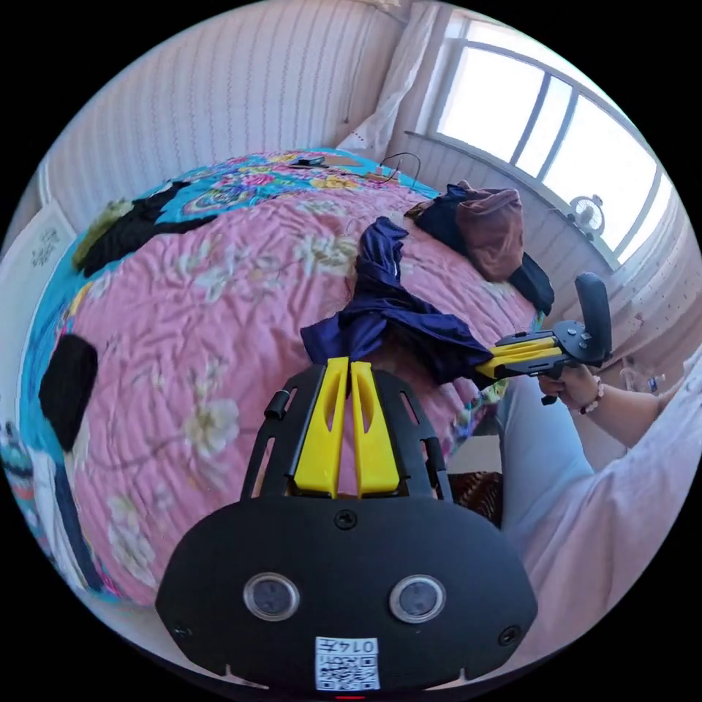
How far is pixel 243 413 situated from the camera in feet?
0.88

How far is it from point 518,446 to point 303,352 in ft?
1.57

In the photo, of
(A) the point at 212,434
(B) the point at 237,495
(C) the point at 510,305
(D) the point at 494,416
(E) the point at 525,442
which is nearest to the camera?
(B) the point at 237,495

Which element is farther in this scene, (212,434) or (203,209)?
(203,209)

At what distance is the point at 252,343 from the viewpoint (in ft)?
1.06

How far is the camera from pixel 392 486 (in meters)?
0.06

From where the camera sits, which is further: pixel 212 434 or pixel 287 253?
pixel 287 253

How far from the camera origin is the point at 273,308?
36.8 cm

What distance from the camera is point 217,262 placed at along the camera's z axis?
39.1cm

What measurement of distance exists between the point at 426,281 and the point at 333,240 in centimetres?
27.2

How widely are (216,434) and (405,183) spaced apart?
1.43m

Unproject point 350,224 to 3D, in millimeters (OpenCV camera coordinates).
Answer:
(-10, -403, 549)

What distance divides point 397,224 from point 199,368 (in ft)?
2.36

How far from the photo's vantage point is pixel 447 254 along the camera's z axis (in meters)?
0.58

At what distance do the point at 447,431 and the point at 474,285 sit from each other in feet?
1.42

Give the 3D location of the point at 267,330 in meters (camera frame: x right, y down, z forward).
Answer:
(-0.152, -0.049, 0.340)

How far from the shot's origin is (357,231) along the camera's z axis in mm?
545

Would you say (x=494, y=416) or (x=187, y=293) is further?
(x=494, y=416)

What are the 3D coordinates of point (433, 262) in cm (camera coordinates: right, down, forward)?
(22.8, -27.3, 53.0)

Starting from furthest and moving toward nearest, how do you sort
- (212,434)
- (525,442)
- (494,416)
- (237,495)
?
(494,416) → (525,442) → (212,434) → (237,495)

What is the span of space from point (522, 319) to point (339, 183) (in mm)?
987

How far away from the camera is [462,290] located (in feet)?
1.61

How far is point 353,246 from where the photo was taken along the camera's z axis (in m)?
0.50
